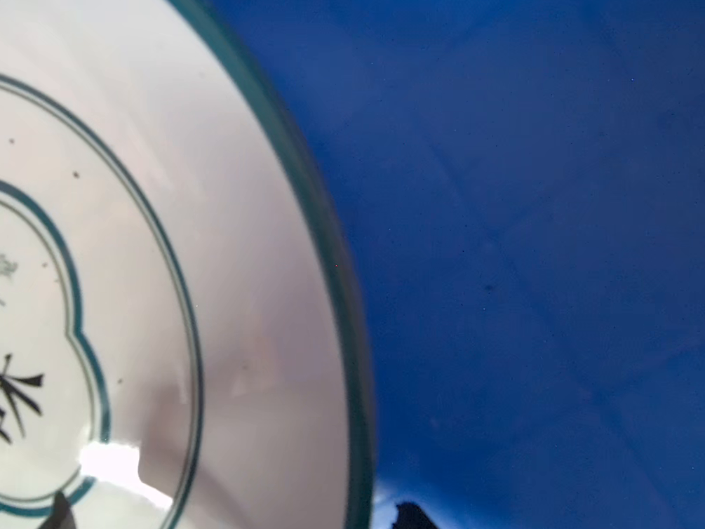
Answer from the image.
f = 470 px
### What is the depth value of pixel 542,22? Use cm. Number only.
10.1

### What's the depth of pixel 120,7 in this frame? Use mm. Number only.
73

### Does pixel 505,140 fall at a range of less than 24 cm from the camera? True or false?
true

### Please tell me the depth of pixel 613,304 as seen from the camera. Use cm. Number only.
10.7

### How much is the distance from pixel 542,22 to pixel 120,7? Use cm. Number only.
7.8

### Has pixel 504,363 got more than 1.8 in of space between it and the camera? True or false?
true

